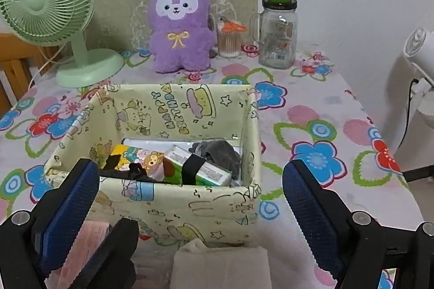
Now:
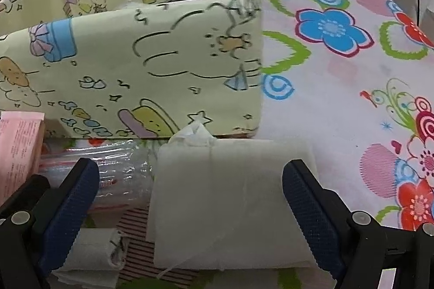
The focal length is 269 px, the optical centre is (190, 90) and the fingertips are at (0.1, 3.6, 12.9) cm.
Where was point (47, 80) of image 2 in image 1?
[125, 206]
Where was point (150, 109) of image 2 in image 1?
[188, 228]
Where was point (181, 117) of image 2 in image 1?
[207, 233]
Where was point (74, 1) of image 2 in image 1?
[124, 119]
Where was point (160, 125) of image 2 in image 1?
[192, 235]
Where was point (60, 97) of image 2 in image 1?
[131, 215]
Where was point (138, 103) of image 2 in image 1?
[182, 224]
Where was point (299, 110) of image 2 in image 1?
[280, 228]
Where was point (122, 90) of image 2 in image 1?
[175, 218]
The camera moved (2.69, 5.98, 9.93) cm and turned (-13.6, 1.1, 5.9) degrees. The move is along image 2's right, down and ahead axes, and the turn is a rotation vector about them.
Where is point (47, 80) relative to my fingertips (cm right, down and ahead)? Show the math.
In image 1: (125, 206)
Lens distortion: too large to triangulate
Depth ≈ 13.4 cm
Right of the camera ≈ -7.9 cm
Down from the camera ≈ -0.5 cm
From the fingertips = (right, down, depth) - fingertips = (-7.9, -0.5, 13.4) - (0.1, 3.6, 12.9) = (-8.0, -4.1, 0.5) cm
Would closing now pinch that exact spot? no
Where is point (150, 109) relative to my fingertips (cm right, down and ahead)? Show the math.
In image 1: (188, 228)
Lens distortion: too large to triangulate
Depth ≈ 15.0 cm
Right of the camera = (x - centre x) * depth / focal length = (150 - 190) * 15.0 / 269 = -2.2 cm
Down from the camera = (y - centre y) * depth / focal length = (109 - 90) * 15.0 / 269 = 1.1 cm
From the fingertips = (right, down, depth) - fingertips = (-2.2, 1.1, 15.0) - (0.1, 3.6, 12.9) = (-2.3, -2.5, 2.1) cm
Would closing now pinch that exact spot? no
